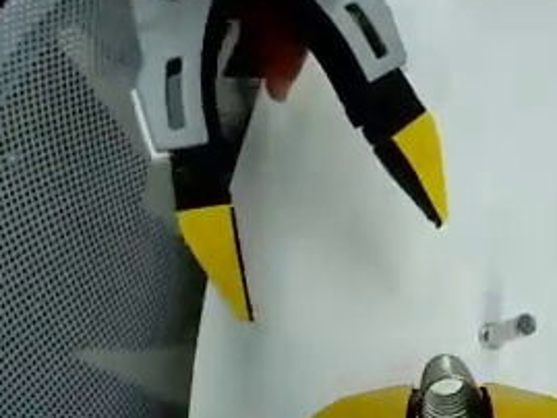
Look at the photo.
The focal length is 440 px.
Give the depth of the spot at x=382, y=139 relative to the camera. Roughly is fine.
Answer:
17 cm.
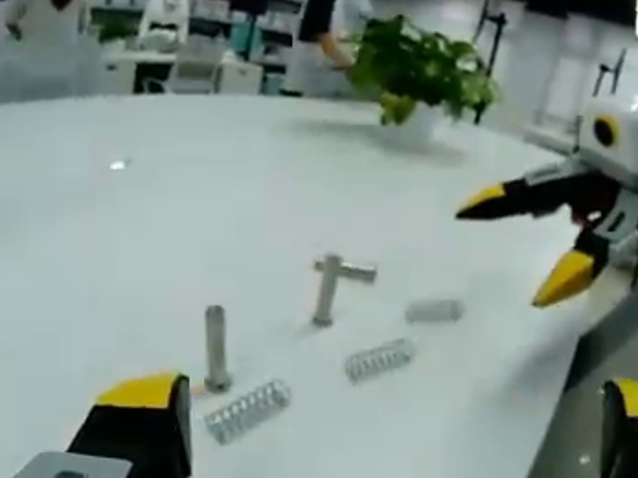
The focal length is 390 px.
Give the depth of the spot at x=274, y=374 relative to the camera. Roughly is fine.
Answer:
25 cm.
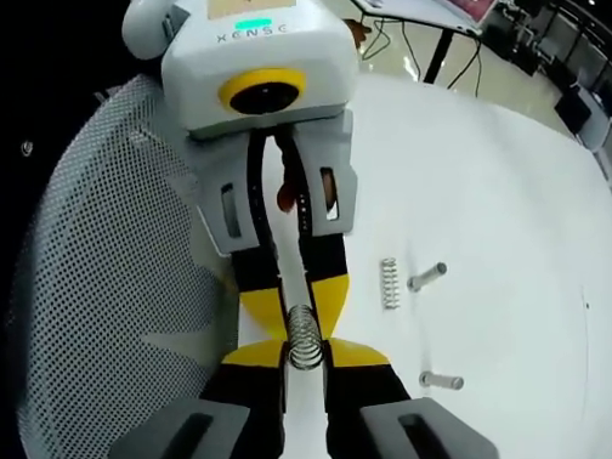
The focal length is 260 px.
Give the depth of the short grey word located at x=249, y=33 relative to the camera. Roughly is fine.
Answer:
5 cm.
